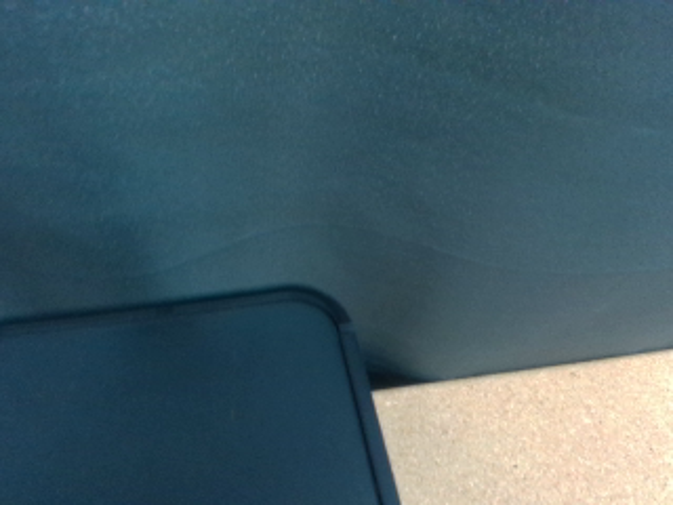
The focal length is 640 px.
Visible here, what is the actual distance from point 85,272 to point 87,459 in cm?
18.1

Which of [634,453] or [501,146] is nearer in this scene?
[501,146]

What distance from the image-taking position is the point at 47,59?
222 millimetres

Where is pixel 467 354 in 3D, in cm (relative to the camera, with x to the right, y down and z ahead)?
(9.3, 7.9, 49.4)

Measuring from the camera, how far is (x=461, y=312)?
43.2cm

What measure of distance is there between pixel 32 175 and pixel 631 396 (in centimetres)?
49.0

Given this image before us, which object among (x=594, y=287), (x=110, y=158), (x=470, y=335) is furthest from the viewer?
(x=470, y=335)

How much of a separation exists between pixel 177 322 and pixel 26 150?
115mm

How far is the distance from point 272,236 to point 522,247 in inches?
5.44

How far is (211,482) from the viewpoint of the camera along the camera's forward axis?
16.6cm

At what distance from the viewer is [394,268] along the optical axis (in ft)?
1.30

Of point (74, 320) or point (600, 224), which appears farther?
point (600, 224)

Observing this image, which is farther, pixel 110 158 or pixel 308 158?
pixel 308 158

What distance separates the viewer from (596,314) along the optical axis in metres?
0.45

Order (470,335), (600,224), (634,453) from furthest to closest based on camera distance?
(634,453)
(470,335)
(600,224)

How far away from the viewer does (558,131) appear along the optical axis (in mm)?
278

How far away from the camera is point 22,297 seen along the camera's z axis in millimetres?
342

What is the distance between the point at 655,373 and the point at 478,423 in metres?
0.17

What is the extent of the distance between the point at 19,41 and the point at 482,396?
0.43m

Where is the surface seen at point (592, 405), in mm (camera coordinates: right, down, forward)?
(204, 127, 539)

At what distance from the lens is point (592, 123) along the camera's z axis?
0.27m

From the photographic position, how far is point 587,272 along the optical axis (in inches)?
15.10

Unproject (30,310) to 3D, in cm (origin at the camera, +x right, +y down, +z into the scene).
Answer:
(-17.2, 3.2, 35.3)
